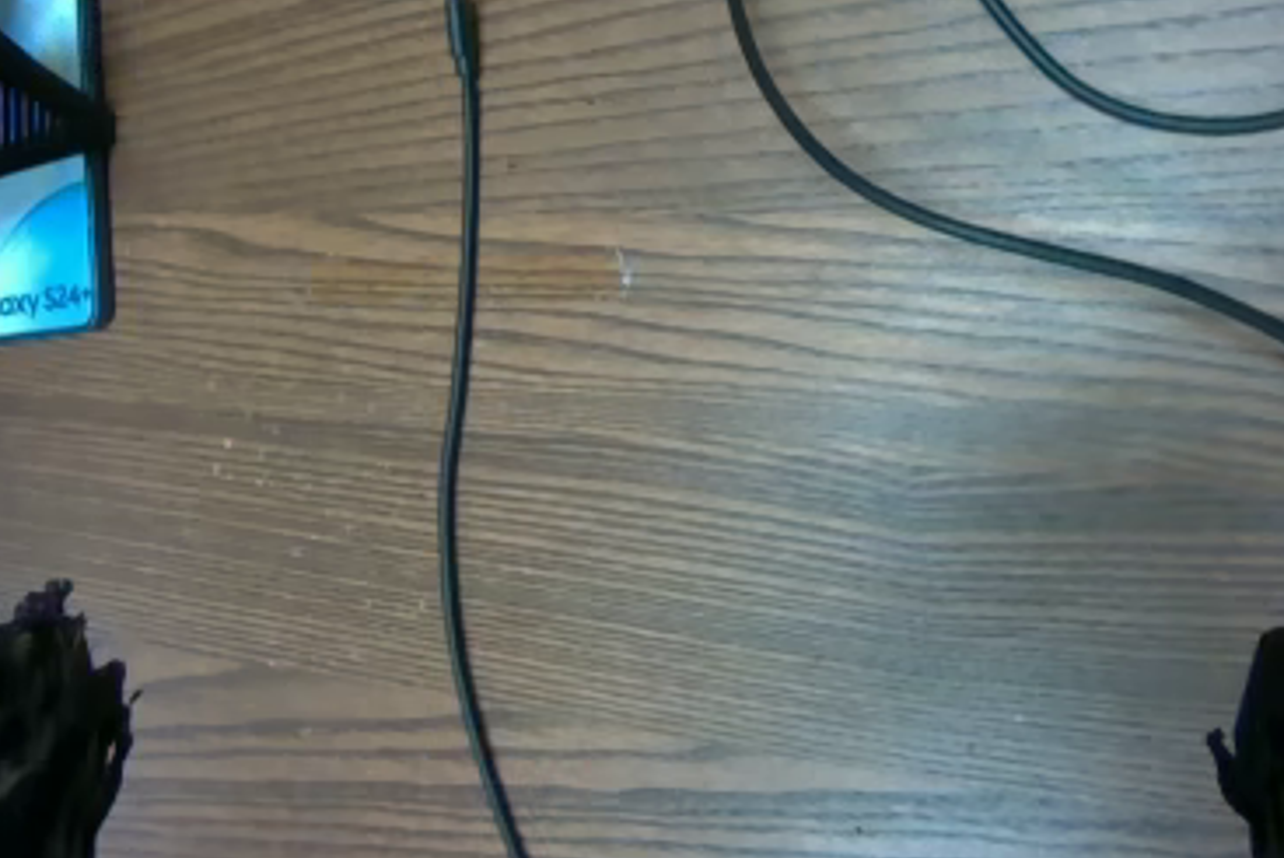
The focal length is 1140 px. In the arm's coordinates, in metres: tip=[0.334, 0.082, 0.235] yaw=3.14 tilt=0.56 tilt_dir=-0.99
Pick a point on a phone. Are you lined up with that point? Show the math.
Phone: at (29, 215)
Where the gripper would land: (970, 413)
Gap right in the image ≈ -0.357 m
Gap up in the image ≈ 0.063 m
Image right, in the arm's axes = (cos(yaw), sin(yaw)) = (cos(3.14), sin(3.14)) = (-1.000, 0.002)
Image up, in the arm's axes = (-sin(yaw), cos(yaw)) = (-0.002, -1.000)
Move = gap right * image right + gap up * image up = -0.357 * (-1.000, 0.002) + 0.063 * (-0.002, -1.000) = (0.357, -0.064) m
Target = tip + move = (0.334, 0.082) + (0.357, -0.064) = (0.691, 0.018) m
Distance to move = sqrt(0.357^2 + (-0.064)^2) = 0.363 m
Lined up (within 0.02 m)? 0.363 >= 0.02, so no
